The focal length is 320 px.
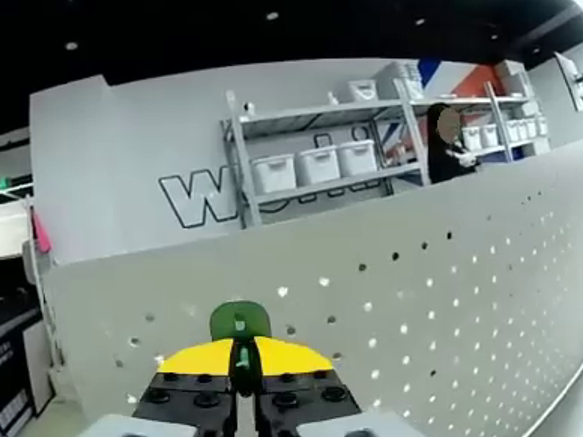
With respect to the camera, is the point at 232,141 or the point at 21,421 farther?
the point at 232,141

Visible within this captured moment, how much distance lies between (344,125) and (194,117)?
1.414 m

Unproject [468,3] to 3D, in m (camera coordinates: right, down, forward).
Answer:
(2.063, -2.213, 2.486)

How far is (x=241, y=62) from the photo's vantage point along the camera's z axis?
2766mm

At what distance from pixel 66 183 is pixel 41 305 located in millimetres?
1025

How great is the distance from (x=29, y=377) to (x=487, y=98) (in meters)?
5.004

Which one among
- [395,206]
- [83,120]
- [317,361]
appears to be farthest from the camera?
[83,120]

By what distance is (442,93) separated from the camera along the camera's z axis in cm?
352.5

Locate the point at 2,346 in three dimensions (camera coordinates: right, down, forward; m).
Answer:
(-1.645, 0.836, 1.181)

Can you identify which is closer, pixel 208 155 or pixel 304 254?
pixel 304 254

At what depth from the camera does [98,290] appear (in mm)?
150

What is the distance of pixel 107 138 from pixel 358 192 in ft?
7.345

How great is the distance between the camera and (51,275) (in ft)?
0.468

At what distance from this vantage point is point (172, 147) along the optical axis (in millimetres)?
2546

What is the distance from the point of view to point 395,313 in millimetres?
198

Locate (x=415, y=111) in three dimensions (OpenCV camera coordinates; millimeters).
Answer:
(1224, -981, 2780)

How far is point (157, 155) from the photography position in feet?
8.205

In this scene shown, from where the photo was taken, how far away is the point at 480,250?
0.222 m

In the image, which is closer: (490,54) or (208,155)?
(208,155)

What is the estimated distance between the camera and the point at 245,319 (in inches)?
4.82

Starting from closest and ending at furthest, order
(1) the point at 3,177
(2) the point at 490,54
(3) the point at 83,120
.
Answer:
(3) the point at 83,120 → (1) the point at 3,177 → (2) the point at 490,54

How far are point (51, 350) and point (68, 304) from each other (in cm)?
240.6

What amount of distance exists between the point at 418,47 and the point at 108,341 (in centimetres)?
404.2
